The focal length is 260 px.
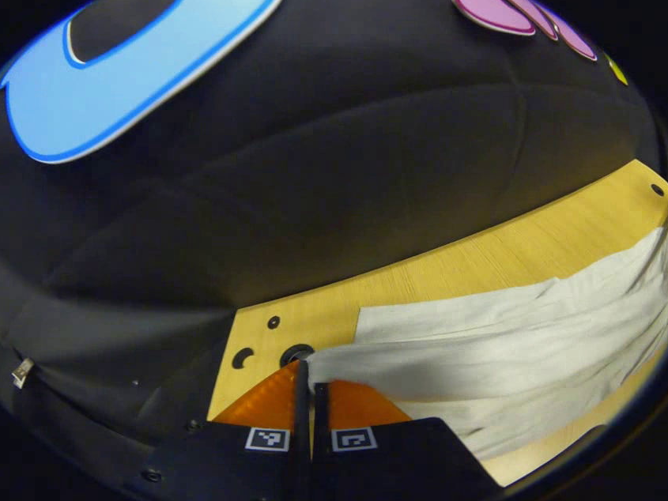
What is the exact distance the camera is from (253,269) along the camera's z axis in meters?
0.304

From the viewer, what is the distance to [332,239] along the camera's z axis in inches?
10.92

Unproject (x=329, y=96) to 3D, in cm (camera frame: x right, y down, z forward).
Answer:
(-0.1, -11.9, 14.3)

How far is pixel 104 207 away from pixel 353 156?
24.2cm

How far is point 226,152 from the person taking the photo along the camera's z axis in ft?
0.538

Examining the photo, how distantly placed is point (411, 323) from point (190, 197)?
0.279 metres

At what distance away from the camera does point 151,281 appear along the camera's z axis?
278 millimetres

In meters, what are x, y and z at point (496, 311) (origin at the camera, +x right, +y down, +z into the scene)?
(0.187, 0.079, 0.240)

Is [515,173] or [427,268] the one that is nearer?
[515,173]

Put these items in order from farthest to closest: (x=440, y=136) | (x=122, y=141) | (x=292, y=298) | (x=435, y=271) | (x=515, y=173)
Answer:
(x=292, y=298) > (x=435, y=271) > (x=515, y=173) > (x=440, y=136) > (x=122, y=141)

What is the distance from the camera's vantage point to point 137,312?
317 millimetres

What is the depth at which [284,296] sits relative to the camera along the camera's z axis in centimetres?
39.9

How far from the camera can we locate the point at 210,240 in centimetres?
24.2

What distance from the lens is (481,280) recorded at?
28.8cm

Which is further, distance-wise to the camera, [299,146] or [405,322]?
[405,322]

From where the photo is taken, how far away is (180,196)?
18.6 cm

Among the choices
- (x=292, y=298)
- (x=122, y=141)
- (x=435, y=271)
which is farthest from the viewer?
(x=292, y=298)

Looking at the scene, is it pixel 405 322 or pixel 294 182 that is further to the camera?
pixel 405 322

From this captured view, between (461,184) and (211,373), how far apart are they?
0.561 m

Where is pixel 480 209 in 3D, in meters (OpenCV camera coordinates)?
(0.185, -0.058, 0.276)

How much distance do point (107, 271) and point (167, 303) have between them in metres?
0.123

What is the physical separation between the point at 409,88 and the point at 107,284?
44.6 centimetres

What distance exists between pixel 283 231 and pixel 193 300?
22.3cm
